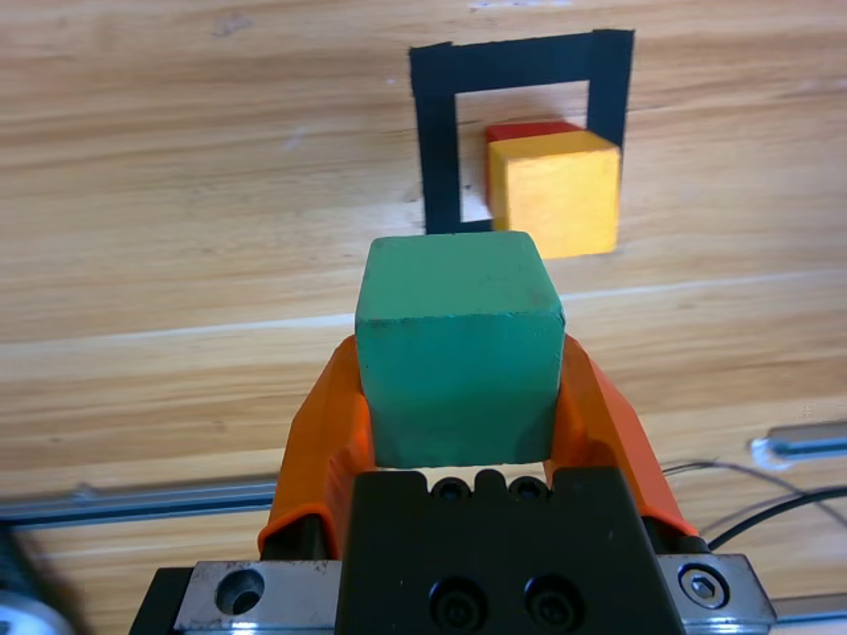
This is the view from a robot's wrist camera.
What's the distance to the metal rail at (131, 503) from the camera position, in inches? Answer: Looks like 13.1 in.
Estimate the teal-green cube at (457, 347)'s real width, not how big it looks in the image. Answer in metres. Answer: Looks like 0.042 m.
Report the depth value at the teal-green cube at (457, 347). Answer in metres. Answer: The camera is 0.107 m from the teal-green cube at (457, 347).
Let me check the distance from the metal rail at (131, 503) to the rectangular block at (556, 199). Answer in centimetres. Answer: It comes to 32.1 cm.
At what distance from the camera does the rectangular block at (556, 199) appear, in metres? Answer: 0.187 m.
